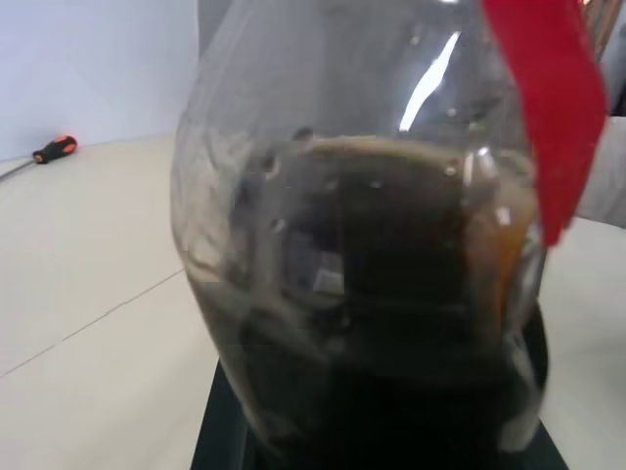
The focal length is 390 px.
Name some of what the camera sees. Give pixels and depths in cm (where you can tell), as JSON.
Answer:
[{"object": "red label strip", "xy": [543, 109], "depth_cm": 15.9}, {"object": "drink", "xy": [391, 324]}]

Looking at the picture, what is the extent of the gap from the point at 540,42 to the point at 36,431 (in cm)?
29.7

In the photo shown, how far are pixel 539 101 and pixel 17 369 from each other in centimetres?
30.9

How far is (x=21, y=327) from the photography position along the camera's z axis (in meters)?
0.256

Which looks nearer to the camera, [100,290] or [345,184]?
[345,184]

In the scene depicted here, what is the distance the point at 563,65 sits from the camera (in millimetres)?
157

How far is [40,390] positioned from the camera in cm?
21.6

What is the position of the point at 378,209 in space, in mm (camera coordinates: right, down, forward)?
(21, -9, 122)

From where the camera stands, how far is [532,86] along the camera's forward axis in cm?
15.7

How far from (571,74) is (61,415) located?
294 mm

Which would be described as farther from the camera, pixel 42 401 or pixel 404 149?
pixel 42 401

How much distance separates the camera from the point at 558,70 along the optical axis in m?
0.157

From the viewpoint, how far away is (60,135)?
0.607m

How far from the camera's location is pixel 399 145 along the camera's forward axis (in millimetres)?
137

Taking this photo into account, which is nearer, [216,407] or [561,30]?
[216,407]

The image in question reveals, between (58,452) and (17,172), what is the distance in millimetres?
467

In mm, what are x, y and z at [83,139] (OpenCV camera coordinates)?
(-381, -162, 636)

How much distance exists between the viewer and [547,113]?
0.521ft
